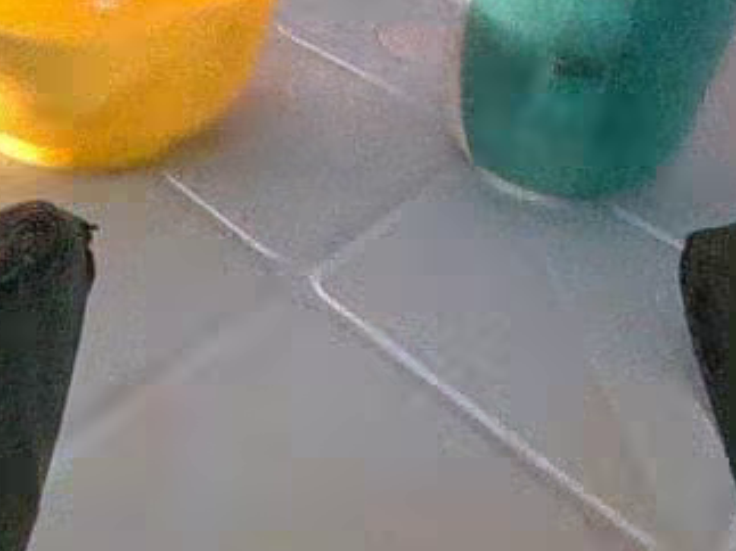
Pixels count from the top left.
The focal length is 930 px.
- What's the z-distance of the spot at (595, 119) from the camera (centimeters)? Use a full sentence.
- The camera is separated from the spot at (595, 119) by 25.2 cm.
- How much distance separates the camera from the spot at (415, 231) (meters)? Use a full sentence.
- The distance between the lens and the spot at (415, 231) is 0.255 m.
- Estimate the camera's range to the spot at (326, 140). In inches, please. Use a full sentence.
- From where the picture was taken, the spot at (326, 140) is about 11.4 in away.
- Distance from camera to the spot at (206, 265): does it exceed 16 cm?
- Yes.
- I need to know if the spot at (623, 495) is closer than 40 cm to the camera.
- Yes.
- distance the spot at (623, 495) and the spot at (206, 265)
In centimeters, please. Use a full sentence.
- From the spot at (623, 495) to the spot at (206, 265) it is 10.6 cm.
